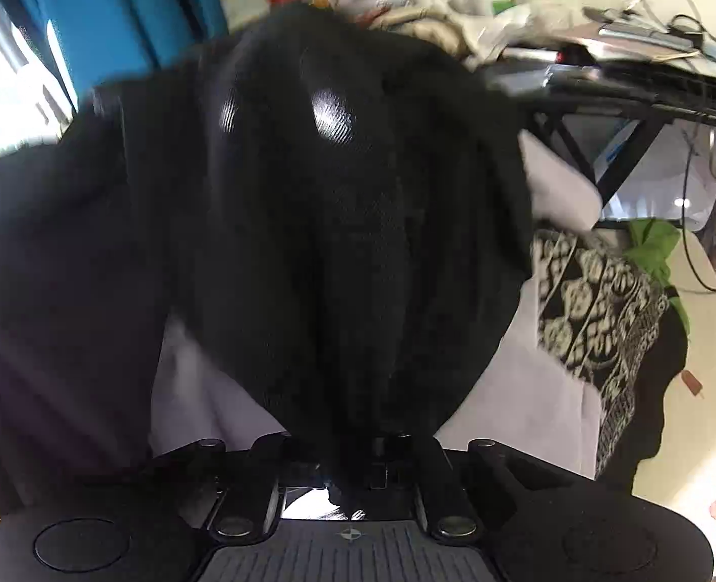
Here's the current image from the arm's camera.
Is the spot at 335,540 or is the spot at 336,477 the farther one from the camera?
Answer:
the spot at 336,477
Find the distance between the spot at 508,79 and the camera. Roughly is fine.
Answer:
440mm
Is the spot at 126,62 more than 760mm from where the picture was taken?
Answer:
no
